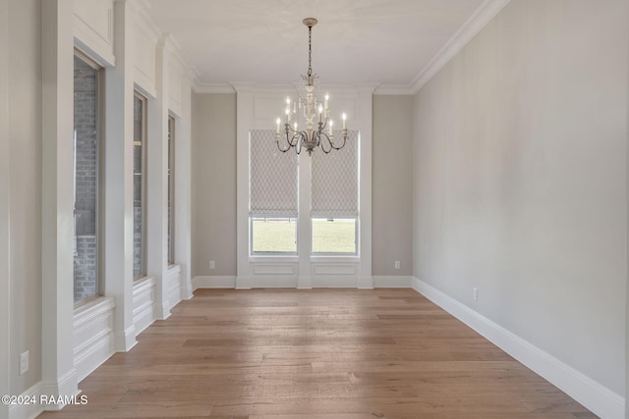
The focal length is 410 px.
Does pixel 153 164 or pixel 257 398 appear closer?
pixel 257 398

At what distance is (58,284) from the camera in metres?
2.58

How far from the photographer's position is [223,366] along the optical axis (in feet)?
10.8

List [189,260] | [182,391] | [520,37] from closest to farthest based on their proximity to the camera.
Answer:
[182,391], [520,37], [189,260]

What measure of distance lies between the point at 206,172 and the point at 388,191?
9.58 feet

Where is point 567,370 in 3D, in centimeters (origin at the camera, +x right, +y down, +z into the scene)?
(174, 111, 282)

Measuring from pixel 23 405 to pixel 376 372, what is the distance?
2.32 m

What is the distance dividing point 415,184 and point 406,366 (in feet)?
12.0

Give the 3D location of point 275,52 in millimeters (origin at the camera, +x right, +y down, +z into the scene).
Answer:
(-483, -1957, 5090)

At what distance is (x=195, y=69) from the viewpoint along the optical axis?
574cm

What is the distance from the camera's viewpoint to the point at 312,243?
21.9 ft

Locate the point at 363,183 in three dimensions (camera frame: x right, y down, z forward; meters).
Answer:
(0.78, -0.42, 6.54)

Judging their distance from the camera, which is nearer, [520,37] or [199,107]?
[520,37]

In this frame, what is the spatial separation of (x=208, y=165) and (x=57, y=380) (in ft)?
14.0

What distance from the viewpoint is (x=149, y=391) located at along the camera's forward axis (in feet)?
9.36

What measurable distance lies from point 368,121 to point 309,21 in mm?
2596

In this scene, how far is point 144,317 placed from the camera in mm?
4301

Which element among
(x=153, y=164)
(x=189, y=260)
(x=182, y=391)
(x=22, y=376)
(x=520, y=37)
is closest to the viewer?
(x=22, y=376)

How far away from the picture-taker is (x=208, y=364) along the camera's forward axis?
333 centimetres

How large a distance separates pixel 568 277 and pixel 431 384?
121cm

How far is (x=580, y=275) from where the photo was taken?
106 inches

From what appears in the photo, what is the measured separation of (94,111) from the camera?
3521mm

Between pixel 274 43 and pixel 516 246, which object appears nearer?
pixel 516 246
